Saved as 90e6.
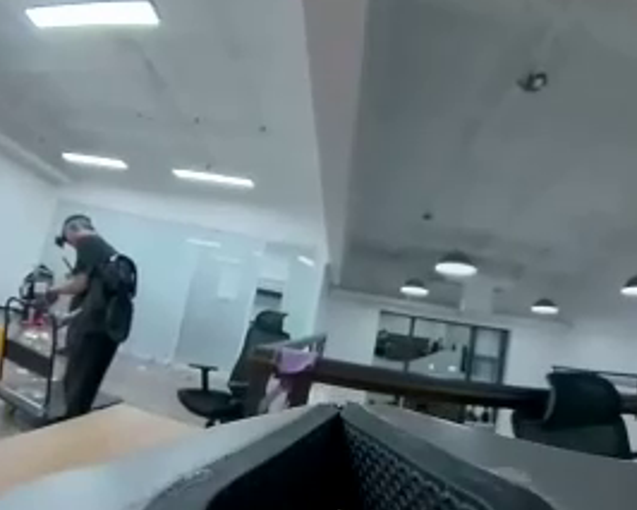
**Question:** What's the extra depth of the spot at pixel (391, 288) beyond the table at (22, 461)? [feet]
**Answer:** 20 ft

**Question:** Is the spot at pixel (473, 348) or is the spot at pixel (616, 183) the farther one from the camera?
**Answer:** the spot at pixel (473, 348)

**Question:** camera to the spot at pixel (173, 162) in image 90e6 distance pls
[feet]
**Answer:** 20 ft

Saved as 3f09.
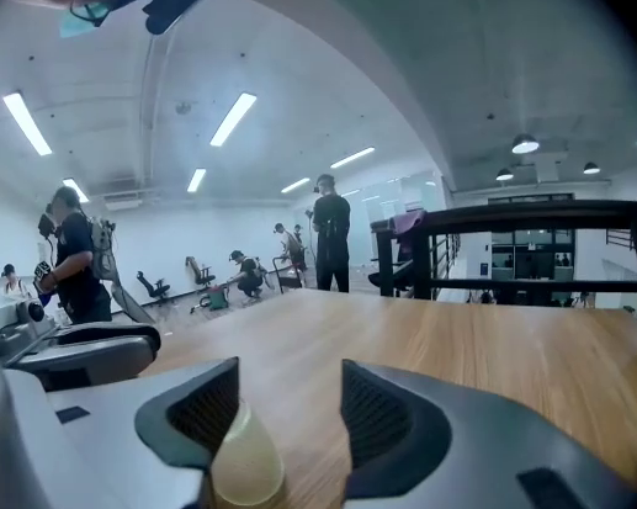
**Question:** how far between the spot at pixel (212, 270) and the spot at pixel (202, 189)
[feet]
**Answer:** 9 ft

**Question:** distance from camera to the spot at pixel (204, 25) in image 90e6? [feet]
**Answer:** 11 ft

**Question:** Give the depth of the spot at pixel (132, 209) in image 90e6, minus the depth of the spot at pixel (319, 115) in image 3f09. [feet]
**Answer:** 7 ft

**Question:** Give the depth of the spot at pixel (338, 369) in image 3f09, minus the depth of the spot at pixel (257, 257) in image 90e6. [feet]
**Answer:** -19 ft

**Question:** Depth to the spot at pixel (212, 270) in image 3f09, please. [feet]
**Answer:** 17 ft

